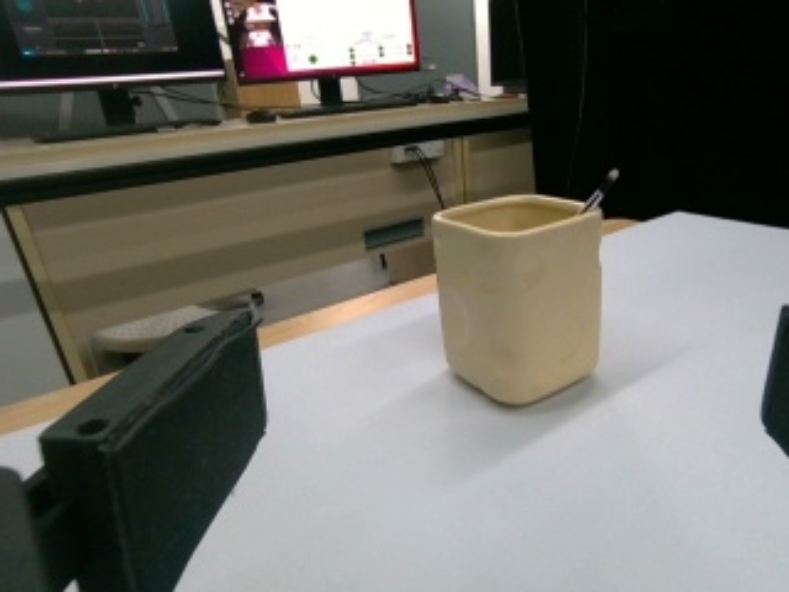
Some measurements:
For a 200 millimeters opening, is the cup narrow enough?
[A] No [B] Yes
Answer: [B] Yes
